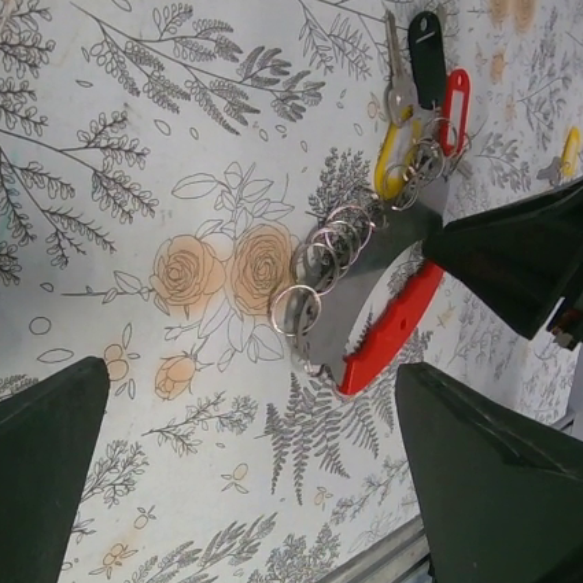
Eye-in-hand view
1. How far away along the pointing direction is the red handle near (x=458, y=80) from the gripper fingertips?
About 21.4 cm.
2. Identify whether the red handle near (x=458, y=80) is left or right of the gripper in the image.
Right.
